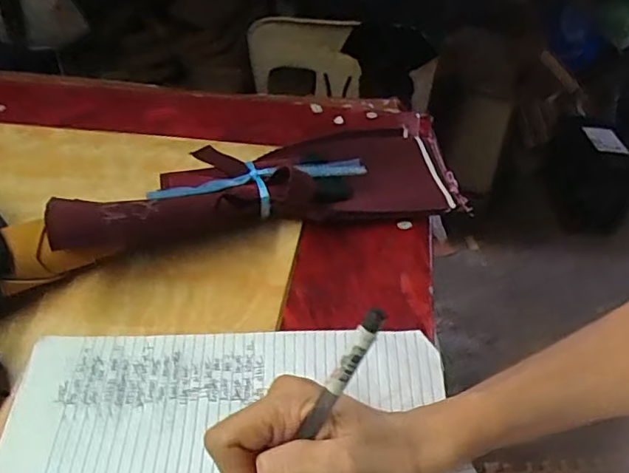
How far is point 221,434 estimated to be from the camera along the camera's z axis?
244 mm

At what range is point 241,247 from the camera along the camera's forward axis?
443mm

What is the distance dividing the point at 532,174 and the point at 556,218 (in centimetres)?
16.6

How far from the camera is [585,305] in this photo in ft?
5.375

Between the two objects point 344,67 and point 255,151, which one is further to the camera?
point 344,67

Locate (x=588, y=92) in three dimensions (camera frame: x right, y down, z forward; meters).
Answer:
(0.953, -0.499, 1.953)

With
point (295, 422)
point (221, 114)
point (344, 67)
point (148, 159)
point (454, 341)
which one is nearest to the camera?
point (295, 422)

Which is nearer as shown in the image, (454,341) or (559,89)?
(454,341)

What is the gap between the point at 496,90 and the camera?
6.077 ft

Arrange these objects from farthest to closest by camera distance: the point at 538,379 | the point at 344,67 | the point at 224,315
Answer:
the point at 344,67
the point at 224,315
the point at 538,379

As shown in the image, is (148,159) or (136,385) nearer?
(136,385)

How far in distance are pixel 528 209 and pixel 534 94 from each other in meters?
0.405

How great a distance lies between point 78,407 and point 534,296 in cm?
152.1

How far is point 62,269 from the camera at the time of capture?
40.0cm

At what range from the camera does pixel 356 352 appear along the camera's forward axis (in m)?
0.237

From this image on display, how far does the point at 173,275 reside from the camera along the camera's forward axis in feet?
1.383

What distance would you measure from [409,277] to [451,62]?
1516mm

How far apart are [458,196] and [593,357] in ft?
0.672

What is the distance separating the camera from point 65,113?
0.603 meters

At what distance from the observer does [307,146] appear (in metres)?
0.488

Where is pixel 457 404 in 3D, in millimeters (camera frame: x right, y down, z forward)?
(75, 88, 294)

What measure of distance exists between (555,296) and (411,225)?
134.2cm

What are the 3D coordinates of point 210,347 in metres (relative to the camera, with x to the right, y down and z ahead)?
(-0.065, 0.069, 0.349)
